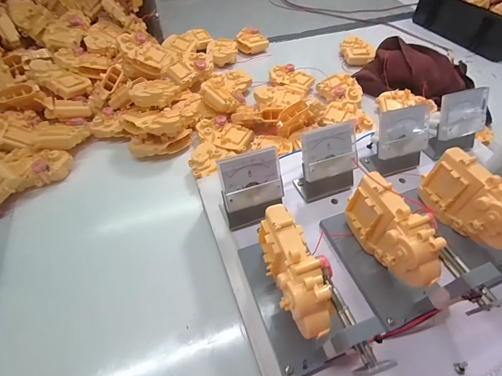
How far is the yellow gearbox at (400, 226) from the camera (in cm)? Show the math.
Endpoints: (348, 199), (440, 275)
Real size ≈ 10.9 cm
Size in pixels = √((440 − 348)² + (275 − 199)²) = 119 px
Focal length ≈ 270 px
Depth = focal length × real size ÷ size in pixels = 270 × 10.9 ÷ 119 = 24.7 cm
